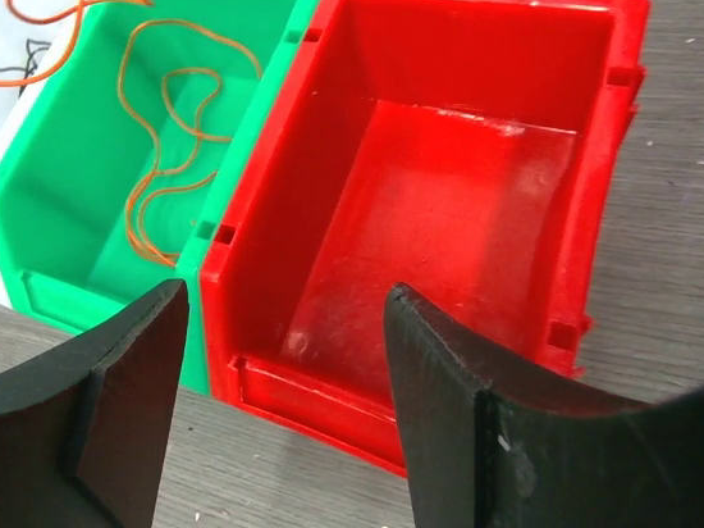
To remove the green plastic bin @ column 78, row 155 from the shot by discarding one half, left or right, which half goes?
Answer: Left.
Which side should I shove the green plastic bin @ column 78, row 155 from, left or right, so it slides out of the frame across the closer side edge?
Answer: Right.
